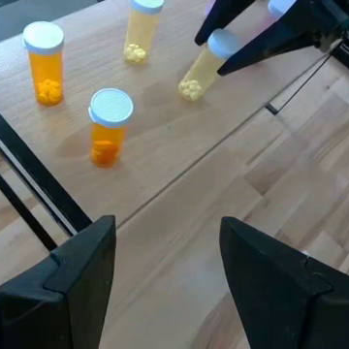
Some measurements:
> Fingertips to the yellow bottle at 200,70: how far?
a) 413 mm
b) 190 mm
b)
